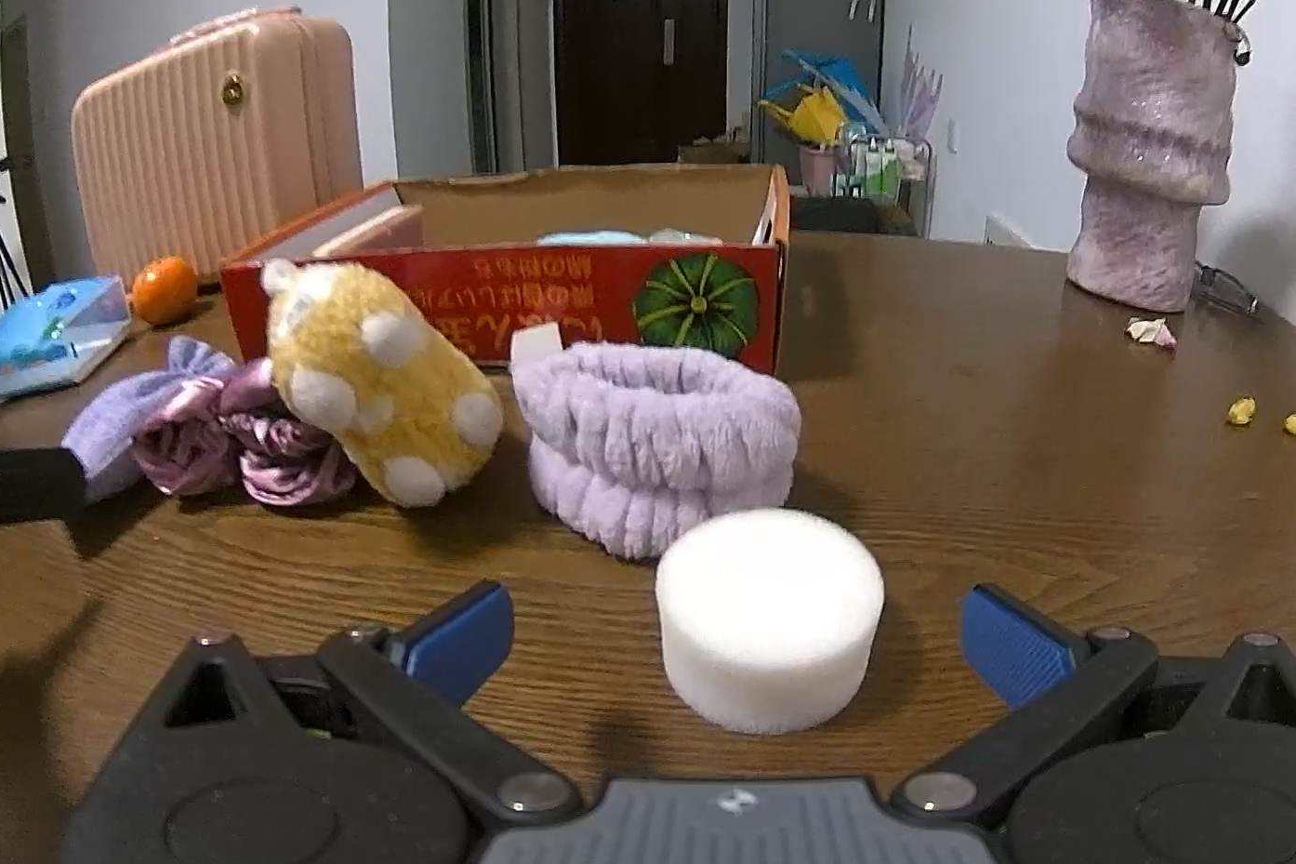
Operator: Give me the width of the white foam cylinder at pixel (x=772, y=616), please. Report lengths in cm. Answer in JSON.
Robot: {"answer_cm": 5.7}
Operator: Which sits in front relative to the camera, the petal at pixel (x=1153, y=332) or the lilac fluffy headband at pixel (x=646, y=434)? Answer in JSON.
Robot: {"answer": "lilac fluffy headband"}
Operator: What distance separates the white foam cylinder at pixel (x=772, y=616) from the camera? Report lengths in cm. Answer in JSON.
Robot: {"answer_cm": 16.4}
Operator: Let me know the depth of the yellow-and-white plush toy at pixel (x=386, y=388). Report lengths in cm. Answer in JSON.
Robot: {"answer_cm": 20.3}
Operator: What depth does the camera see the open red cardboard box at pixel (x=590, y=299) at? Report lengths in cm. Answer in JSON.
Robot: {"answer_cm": 31.9}
